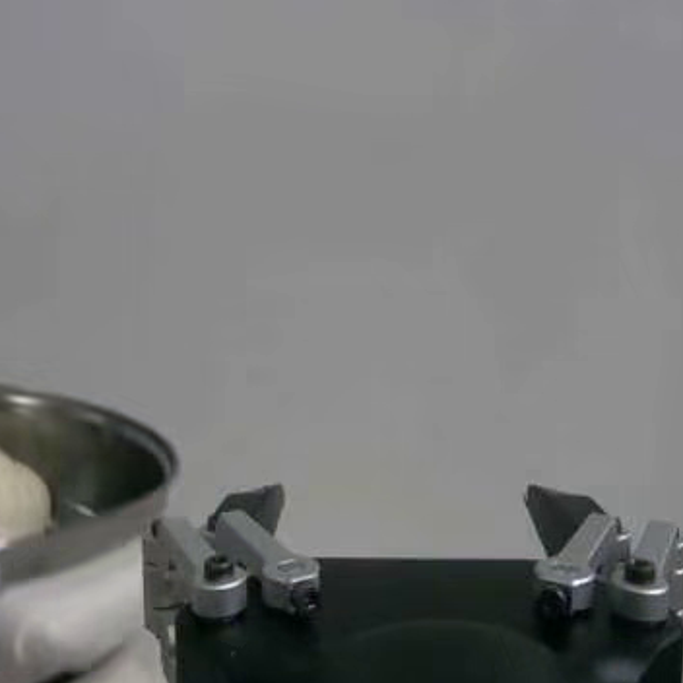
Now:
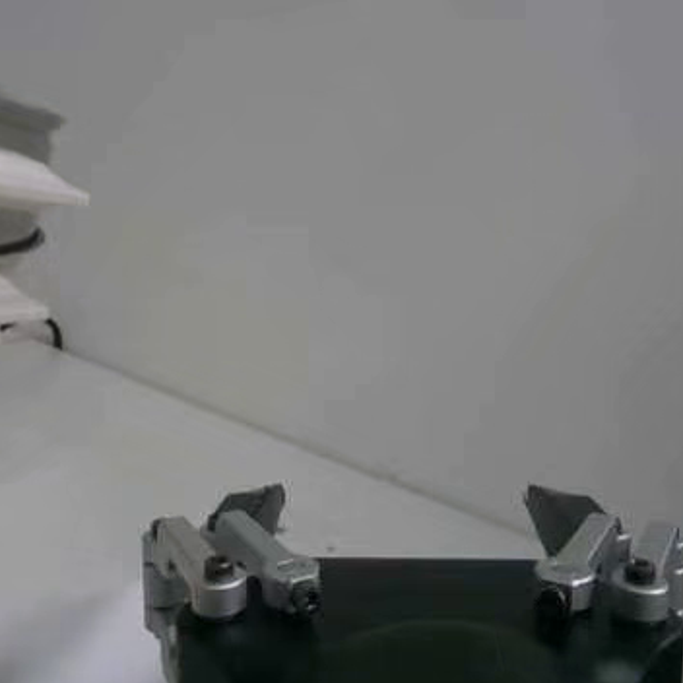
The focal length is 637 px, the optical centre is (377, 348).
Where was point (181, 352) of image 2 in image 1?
hidden
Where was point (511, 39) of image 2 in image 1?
[602, 272]
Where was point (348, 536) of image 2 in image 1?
out of view
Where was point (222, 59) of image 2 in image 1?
[313, 315]
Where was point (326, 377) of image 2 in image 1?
hidden
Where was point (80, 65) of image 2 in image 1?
[181, 331]
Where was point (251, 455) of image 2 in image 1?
out of view
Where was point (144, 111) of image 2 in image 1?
[243, 369]
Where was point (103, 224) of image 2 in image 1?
[211, 478]
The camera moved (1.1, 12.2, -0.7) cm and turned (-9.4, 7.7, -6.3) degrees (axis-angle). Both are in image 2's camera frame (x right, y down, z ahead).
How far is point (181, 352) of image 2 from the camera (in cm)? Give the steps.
Match in image 1: hidden, so can't triangulate
Depth by eye: about 60.6 cm
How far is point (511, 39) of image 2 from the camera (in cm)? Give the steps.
Match in image 1: (602, 272)
Lens distortion: small
Without the rotation = (602, 272) rotated by (9.4, -7.7, 6.3) degrees = (527, 189)
Disparity in y = 189 - 39 = 150 px
Pixels from centre = 189 - 348 = -159 px
Depth = (focal length * move down - pixels from centre * move ahead) / disparity = (637 * 12.2 - (-159) * (-0.7)) / 150 = (7771.4 - 111.3) / 150 = 7660.1 / 150 = 51.1 cm
